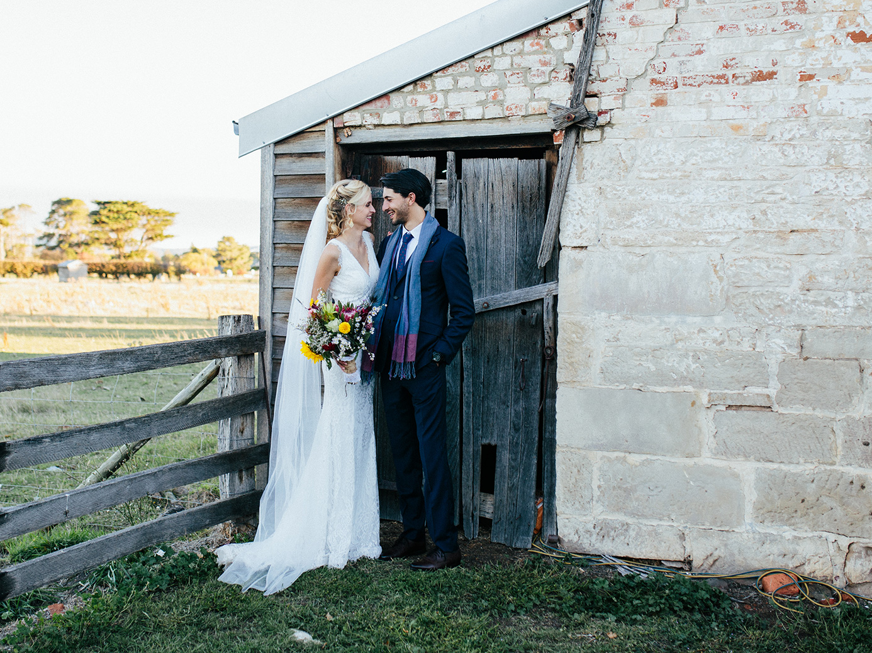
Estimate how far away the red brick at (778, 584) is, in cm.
391.4
